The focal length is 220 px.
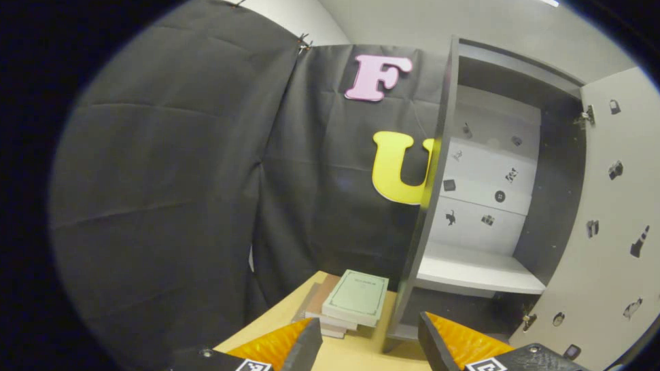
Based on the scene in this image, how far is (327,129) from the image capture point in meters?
1.007

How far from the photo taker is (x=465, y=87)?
2.039 feet

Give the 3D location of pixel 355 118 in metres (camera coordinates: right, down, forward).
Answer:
(0.109, -0.356, 0.967)

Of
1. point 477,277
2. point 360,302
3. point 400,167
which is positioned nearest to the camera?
point 477,277

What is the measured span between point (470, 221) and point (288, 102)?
103.2 centimetres

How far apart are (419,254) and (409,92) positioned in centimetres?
85.8

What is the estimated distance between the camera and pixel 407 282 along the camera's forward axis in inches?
14.99

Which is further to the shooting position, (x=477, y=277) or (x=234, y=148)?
(x=234, y=148)

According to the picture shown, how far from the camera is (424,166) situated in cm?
85.1

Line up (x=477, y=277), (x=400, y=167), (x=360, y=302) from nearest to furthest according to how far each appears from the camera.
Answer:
(x=477, y=277) → (x=360, y=302) → (x=400, y=167)

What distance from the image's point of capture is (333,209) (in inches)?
38.31

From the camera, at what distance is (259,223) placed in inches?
43.31

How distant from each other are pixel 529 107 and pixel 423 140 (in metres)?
0.500

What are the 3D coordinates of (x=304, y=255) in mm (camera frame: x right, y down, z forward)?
(-140, 394, 1037)

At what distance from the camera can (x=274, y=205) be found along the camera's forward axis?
3.551ft

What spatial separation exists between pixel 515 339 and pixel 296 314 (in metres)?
0.679

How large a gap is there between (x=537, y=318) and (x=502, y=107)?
79.5 centimetres

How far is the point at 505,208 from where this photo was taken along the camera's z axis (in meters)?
0.561

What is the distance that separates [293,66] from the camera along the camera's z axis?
1.090m

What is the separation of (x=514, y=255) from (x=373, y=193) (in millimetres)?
641

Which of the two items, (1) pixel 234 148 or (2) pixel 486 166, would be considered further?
(1) pixel 234 148

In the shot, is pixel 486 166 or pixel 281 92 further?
pixel 281 92

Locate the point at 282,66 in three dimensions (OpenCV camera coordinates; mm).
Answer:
(-299, -760, 1034)
